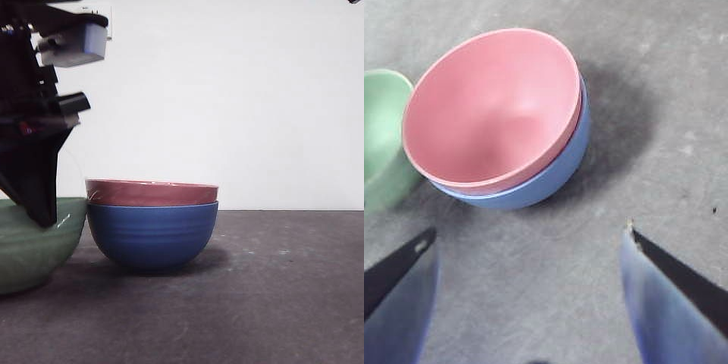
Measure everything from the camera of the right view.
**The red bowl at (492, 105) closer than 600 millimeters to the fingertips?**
yep

